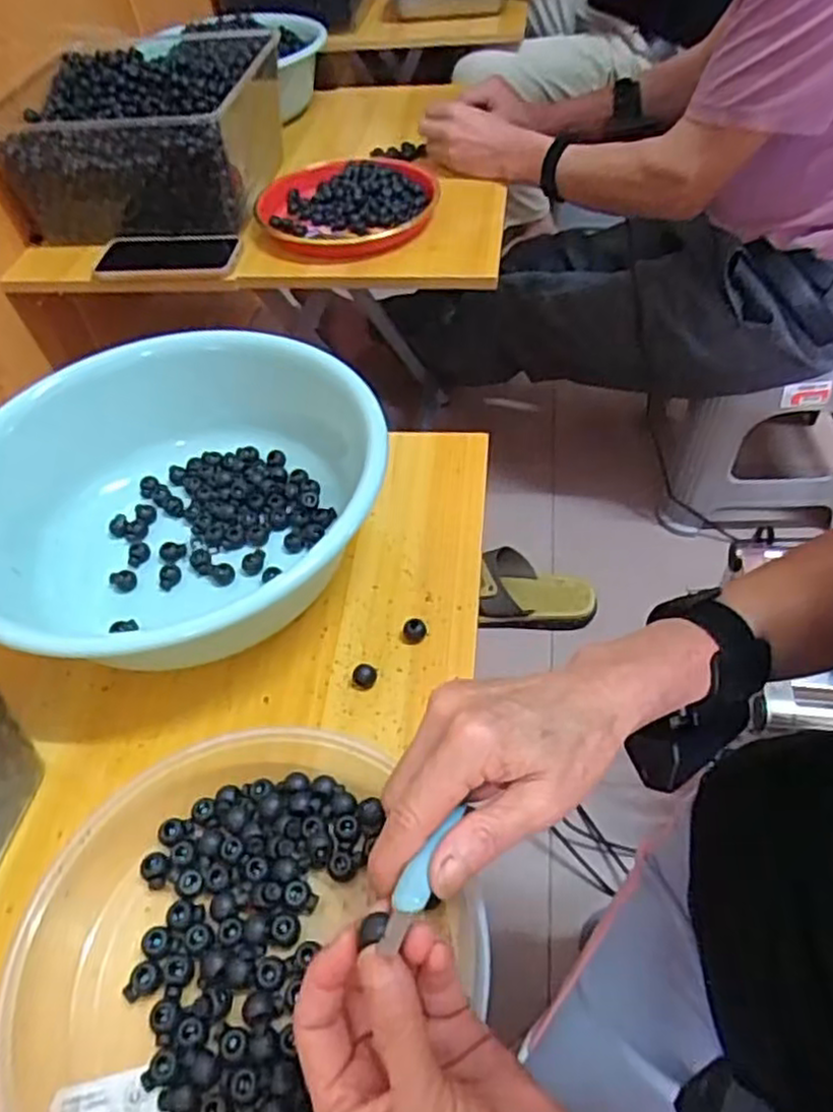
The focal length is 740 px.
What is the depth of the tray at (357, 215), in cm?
89.1
